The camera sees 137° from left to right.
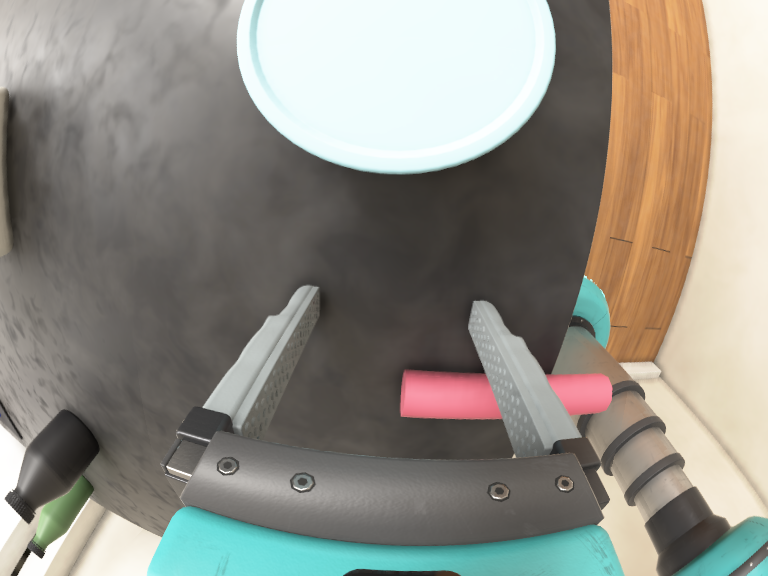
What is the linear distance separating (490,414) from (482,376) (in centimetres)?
2.3

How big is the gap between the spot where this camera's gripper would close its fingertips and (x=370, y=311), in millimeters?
15

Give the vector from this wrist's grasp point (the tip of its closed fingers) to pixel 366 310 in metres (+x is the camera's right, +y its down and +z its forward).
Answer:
(-0.016, 0.002, 0.007)

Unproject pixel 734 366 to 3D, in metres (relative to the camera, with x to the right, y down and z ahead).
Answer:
(1.394, 0.312, 0.687)

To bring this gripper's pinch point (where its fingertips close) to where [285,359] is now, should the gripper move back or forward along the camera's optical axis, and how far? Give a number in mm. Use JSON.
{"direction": "back", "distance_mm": 57}

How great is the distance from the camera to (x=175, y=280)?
171mm

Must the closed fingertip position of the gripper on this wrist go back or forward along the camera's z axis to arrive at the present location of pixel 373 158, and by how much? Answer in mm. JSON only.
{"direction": "back", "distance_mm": 78}

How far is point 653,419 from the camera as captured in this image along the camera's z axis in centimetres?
36.7

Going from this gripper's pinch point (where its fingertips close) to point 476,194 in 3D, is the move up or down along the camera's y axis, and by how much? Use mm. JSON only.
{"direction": "up", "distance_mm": 57}

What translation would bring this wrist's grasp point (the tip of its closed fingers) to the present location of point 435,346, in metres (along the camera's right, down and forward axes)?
(0.024, 0.023, 0.014)

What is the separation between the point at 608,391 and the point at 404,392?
0.137 m

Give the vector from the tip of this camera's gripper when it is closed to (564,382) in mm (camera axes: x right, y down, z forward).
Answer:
(106, 48, 4)

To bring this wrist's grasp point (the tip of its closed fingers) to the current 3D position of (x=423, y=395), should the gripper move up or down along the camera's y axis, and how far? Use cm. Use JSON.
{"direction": "down", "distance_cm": 4.8}

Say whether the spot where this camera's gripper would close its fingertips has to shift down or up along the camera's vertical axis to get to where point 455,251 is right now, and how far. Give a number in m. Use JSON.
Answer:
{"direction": "up", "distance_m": 0.029}

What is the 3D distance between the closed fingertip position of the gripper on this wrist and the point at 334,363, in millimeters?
54

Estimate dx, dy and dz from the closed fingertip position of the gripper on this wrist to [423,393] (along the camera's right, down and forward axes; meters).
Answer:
(0.015, 0.047, -0.001)

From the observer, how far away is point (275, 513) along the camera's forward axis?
4.3 cm

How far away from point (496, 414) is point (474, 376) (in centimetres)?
2.7

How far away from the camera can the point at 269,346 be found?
10.7 centimetres

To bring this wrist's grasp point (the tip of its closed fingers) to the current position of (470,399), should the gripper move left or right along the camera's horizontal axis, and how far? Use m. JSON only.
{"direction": "right", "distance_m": 0.042}
